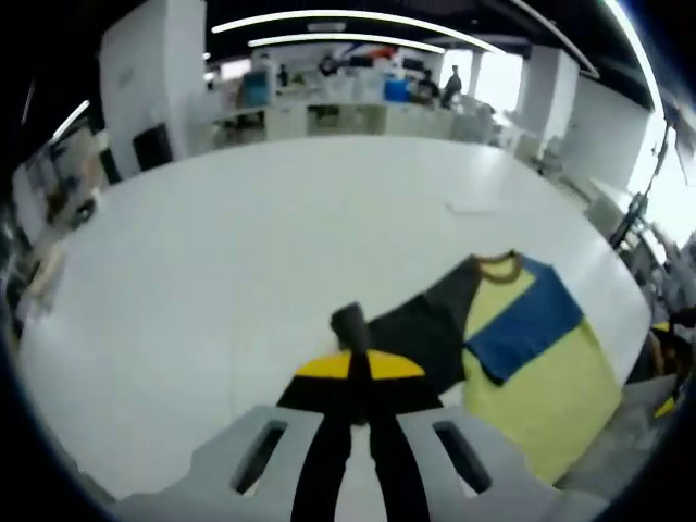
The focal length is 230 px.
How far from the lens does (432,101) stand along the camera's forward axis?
2.077m

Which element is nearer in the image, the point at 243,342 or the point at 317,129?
the point at 243,342

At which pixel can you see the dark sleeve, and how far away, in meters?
(424,326), 0.300 meters

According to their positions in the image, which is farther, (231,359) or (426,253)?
(426,253)

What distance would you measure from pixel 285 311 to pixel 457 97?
280.6 centimetres

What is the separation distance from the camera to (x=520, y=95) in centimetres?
285.1

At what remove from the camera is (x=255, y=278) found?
13.60 inches

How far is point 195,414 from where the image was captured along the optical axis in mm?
182

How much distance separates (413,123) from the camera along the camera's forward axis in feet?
6.877

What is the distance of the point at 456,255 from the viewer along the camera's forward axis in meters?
0.408

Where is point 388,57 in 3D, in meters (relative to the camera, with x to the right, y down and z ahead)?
(0.783, -4.867, 4.121)

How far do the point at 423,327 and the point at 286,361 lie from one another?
0.186 m

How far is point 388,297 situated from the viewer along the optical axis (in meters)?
0.337

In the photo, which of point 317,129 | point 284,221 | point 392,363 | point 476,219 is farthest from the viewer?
point 317,129

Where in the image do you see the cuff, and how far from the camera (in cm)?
(348,321), 12.1 cm

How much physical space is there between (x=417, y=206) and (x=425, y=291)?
248 mm

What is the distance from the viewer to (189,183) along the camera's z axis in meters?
0.590

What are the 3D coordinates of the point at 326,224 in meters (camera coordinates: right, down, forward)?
(-0.059, -0.059, 0.450)

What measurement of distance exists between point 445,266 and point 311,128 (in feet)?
13.275
